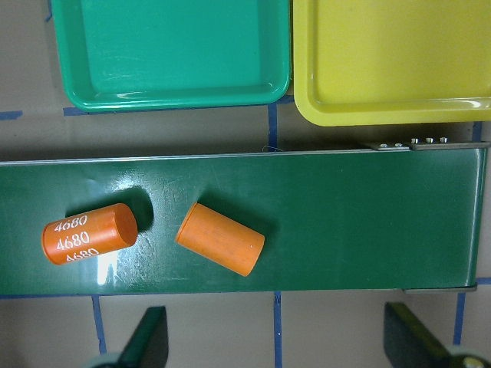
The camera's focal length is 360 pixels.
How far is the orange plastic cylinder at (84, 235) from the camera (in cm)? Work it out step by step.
Real size ~ 9.5 cm
Endpoints: (42, 247), (135, 221)
Apparent size = sqrt((135 - 42)**2 + (247 - 221)**2) = 97 px
Depth = focal length * real size / apparent size = 360 * 9.5 / 97 = 35.3 cm
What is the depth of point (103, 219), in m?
0.354
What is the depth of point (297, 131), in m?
0.422
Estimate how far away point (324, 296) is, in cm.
46.7
